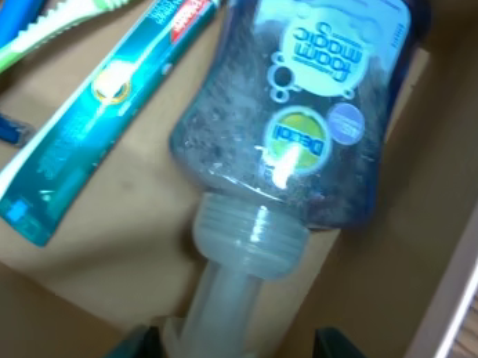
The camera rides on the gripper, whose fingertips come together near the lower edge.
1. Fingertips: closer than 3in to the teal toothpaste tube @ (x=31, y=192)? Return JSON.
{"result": false}
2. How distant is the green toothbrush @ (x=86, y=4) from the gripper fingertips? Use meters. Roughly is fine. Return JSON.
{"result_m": 0.15}
